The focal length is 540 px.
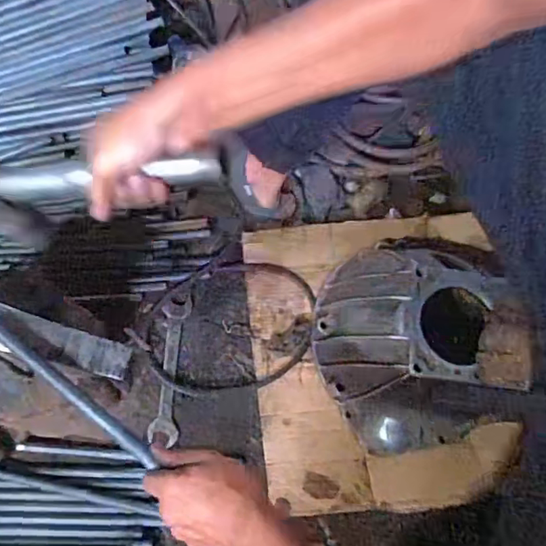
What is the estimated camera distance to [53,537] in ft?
2.43

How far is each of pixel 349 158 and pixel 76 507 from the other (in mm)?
707

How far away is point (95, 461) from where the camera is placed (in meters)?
0.78

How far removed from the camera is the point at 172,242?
882 mm

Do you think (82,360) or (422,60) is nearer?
(422,60)

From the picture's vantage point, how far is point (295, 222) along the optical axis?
930 mm

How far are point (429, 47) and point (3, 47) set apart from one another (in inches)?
30.45

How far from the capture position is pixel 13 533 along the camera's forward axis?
739mm

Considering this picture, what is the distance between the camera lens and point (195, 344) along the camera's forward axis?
0.86 metres

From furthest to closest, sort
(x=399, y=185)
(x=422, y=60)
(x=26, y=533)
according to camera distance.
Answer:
(x=399, y=185) > (x=26, y=533) > (x=422, y=60)

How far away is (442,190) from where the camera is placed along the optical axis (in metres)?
0.98

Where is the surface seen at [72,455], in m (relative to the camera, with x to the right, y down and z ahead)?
(-0.300, 0.271, 0.779)

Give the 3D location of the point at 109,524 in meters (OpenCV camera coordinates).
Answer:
(-0.233, 0.355, 0.752)

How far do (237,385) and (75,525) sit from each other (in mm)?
306

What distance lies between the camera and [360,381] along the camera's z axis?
2.611ft

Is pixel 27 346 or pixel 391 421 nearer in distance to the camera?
pixel 27 346

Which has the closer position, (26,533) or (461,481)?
(26,533)

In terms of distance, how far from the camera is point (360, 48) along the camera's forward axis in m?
0.37

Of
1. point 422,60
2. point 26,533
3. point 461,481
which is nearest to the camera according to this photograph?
point 422,60

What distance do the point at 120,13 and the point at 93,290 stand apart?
47.4 centimetres

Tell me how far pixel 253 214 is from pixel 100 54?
1.241 feet

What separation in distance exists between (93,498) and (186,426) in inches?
6.56

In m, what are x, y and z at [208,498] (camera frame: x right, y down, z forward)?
(-0.056, 0.190, 0.457)
